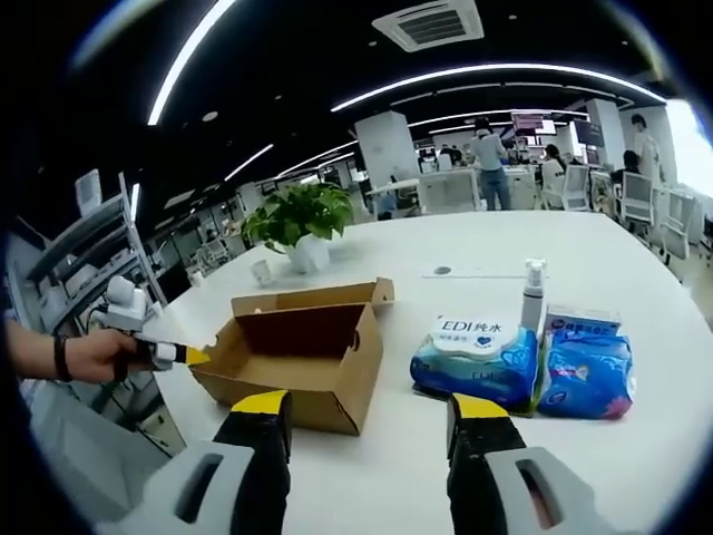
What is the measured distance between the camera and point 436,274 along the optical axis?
0.536 m

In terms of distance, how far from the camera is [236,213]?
5224mm

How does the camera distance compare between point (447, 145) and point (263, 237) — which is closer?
point (263, 237)

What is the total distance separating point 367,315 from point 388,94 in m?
5.272

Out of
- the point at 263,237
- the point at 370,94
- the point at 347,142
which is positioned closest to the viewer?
the point at 263,237

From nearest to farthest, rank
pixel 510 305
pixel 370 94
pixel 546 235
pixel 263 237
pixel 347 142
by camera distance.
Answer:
1. pixel 510 305
2. pixel 546 235
3. pixel 263 237
4. pixel 370 94
5. pixel 347 142

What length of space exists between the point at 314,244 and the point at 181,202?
5992mm

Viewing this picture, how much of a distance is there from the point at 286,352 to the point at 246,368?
0.093 m

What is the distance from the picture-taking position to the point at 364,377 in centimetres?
27.5

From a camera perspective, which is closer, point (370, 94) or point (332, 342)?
point (332, 342)

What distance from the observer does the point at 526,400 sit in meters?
0.190

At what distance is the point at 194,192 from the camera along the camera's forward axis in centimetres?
419.1

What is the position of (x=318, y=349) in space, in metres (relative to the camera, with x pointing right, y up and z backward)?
(-0.087, -0.108, -0.391)

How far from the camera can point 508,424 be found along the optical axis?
2.70 inches

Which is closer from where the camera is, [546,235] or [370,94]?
[546,235]

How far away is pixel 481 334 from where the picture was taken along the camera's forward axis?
0.239 metres

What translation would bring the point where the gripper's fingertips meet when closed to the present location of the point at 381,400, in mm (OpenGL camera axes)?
(5, -90, -150)

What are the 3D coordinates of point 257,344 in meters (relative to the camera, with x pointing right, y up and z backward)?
(-0.225, -0.118, -0.432)

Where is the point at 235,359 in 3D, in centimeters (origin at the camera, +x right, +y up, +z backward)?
(-26.0, -14.1, -39.3)

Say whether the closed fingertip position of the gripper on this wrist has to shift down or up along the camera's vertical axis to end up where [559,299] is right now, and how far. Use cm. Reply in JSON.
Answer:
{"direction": "up", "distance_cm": 3.3}

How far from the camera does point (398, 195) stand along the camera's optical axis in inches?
167.96

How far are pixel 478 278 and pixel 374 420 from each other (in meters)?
0.365

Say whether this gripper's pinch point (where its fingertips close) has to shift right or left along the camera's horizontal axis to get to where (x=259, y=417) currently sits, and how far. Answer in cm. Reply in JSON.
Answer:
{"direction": "left", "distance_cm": 5.7}

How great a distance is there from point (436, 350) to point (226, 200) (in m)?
6.572

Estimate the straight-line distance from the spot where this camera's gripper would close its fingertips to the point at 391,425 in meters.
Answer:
0.155

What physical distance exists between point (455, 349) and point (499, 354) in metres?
0.050

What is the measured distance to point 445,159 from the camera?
183.11 inches
